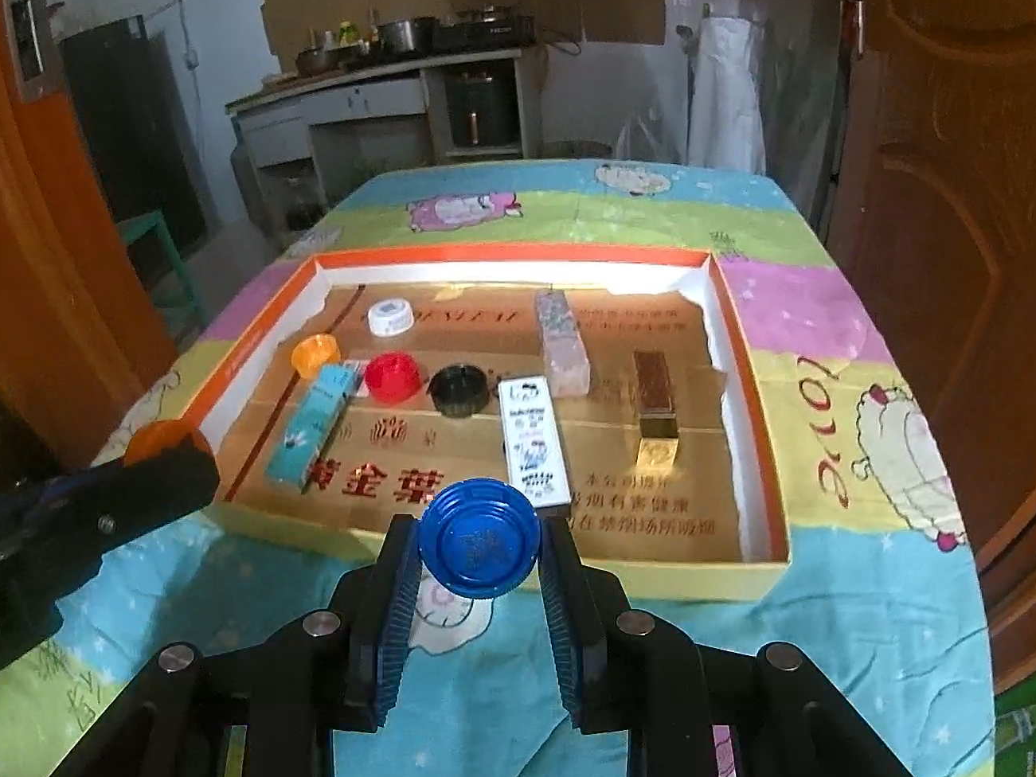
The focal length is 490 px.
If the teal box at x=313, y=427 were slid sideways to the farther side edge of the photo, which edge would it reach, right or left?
Right.
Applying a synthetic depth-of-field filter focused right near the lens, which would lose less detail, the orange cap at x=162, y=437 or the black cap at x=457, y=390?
The orange cap.
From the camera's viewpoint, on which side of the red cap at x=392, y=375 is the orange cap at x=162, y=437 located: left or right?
Left.
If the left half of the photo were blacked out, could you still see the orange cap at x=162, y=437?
No.
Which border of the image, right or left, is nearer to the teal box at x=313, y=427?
Left.
